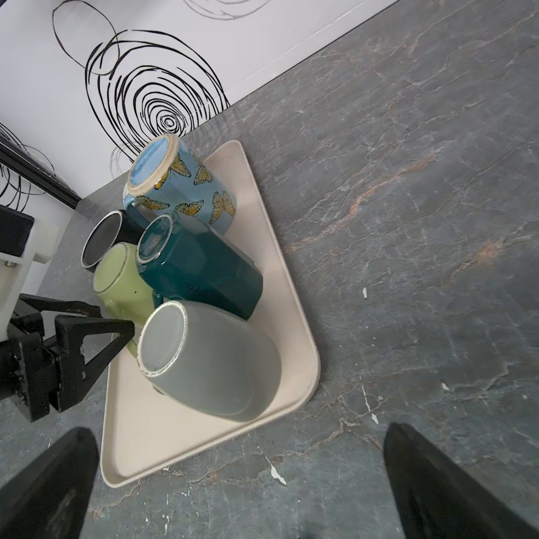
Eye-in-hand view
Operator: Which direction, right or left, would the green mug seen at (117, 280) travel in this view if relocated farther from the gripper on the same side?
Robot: left
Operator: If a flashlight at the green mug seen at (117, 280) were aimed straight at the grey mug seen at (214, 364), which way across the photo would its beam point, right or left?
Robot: right
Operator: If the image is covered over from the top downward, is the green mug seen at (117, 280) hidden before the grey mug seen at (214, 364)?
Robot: yes
